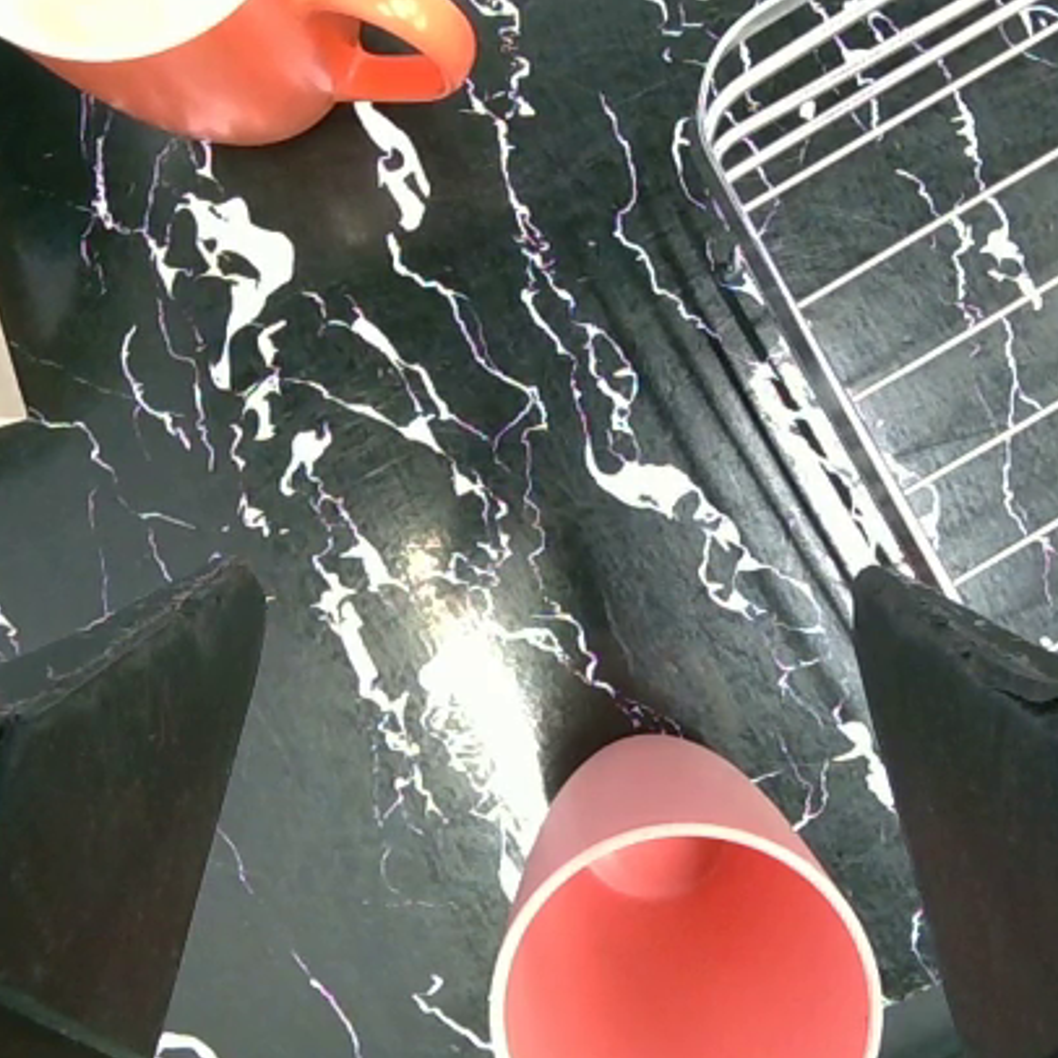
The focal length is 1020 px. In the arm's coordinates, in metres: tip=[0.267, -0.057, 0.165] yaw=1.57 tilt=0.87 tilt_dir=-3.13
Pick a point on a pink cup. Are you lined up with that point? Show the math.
Pink cup: pixel (684, 936)
Where the gripper would land if lowered vertically: (572, 521)
Offset right in the picture ≈ 0.031 m
Offset up in the picture ≈ -0.106 m
Picture right, in the arm's axes = (cos(yaw), sin(yaw)) = (cos(1.57), sin(1.57)) = (0.001, 1.000)
Picture up, in the arm's axes = (-sin(yaw), cos(yaw)) = (-1.000, 0.001)
Move = offset right · picture right + offset up · picture up = 0.031 · (0.001, 1.000) + (-0.106) · (-1.000, 0.001) = (0.106, 0.031) m
Target = tip + move = (0.267, -0.057) + (0.106, 0.031) = (0.373, -0.026) m
Distance to move = √(0.106² + 0.031²) = 0.110 m
Lined up (within 0.02 m)? 0.110 ≥ 0.02, so no
